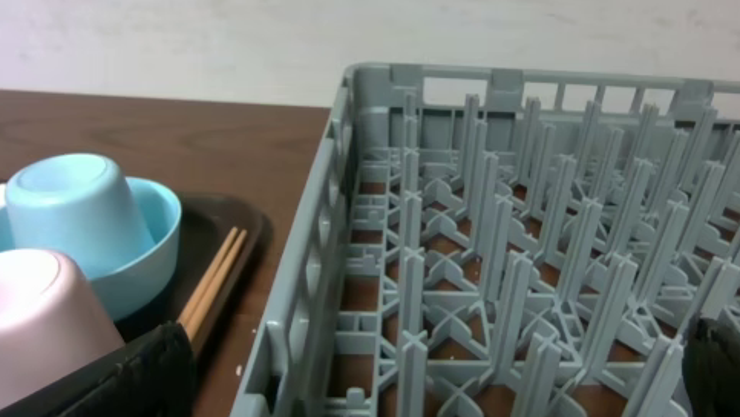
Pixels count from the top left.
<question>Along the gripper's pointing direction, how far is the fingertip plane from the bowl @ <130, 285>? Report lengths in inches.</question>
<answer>It's 6.4 in.</answer>
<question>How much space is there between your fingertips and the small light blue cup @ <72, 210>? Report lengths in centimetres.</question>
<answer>Close to 25.8 cm.</answer>
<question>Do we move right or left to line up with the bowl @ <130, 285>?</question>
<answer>Going by the photo, left.</answer>
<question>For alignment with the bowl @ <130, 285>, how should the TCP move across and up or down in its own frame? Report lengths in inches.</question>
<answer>To center the bowl @ <130, 285> on the tool axis, the gripper moves 6.8 in left and 4.0 in down.</answer>
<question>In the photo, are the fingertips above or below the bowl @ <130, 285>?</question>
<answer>In the photo, the fingertips are below the bowl @ <130, 285>.</answer>
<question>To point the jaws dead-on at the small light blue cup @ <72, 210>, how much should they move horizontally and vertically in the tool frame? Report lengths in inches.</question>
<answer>Move the gripper 7.6 in left and 2.1 in down.</answer>
